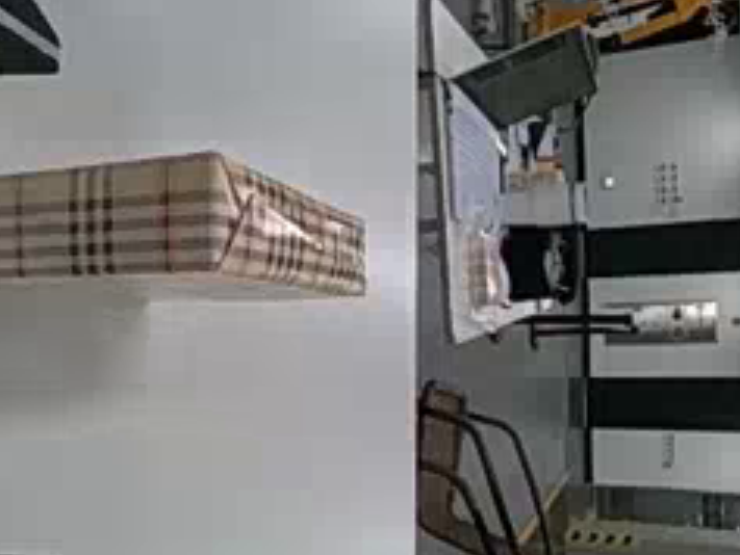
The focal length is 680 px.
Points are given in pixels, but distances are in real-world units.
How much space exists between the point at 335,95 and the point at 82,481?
1.094 ft

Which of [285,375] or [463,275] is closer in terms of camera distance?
[285,375]

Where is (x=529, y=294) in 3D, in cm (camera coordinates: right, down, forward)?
(38.1, 4.2, 161.3)

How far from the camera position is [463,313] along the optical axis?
3.936ft

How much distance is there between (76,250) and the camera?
18.8 centimetres

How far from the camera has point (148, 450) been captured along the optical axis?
0.984 ft

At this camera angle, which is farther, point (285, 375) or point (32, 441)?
point (285, 375)

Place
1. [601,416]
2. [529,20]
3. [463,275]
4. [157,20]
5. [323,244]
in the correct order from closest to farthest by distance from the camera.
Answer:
[323,244] → [157,20] → [463,275] → [529,20] → [601,416]

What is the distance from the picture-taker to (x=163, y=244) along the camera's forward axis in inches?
6.98

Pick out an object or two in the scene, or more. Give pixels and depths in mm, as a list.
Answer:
- plaid box (88, 222): 186 mm

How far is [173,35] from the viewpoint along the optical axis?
323 mm

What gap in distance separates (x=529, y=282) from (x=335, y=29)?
1.17 m

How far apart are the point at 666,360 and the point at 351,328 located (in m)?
9.90

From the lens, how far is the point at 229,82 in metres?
0.37

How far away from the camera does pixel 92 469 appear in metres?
0.27

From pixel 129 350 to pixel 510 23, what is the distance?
5341 millimetres

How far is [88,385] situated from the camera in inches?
10.66

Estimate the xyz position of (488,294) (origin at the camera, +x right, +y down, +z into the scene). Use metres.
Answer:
(0.214, 0.032, 1.217)
